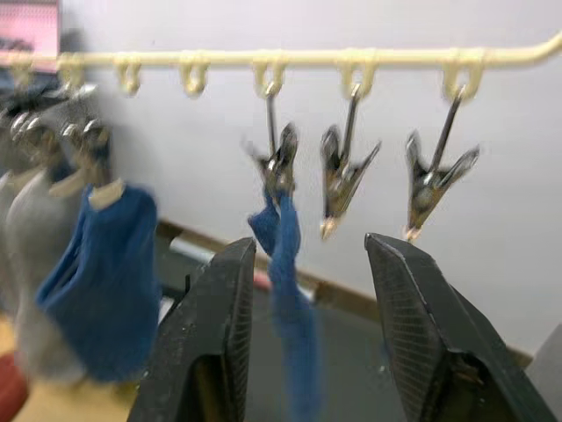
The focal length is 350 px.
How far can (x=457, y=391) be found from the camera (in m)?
0.060

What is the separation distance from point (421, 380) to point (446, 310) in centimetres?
1.5

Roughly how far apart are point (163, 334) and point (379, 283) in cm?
5.8

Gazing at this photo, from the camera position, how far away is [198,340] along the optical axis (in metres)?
0.061

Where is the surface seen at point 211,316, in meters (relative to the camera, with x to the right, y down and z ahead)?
(-0.014, 0.020, 0.066)

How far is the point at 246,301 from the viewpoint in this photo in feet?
0.255

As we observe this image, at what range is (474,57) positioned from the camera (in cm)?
22.5

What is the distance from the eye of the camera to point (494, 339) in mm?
61

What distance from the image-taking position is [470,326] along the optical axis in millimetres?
62

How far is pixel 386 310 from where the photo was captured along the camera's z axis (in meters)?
0.088

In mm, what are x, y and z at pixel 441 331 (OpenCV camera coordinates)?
(29, 22, 61)

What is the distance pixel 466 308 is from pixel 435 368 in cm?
1.4

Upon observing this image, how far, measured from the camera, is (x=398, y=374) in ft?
0.260

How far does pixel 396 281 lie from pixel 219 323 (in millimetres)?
42

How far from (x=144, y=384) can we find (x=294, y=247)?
0.400 ft

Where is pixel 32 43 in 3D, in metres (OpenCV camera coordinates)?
(-0.751, -0.500, 1.017)

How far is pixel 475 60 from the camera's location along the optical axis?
22.4 centimetres
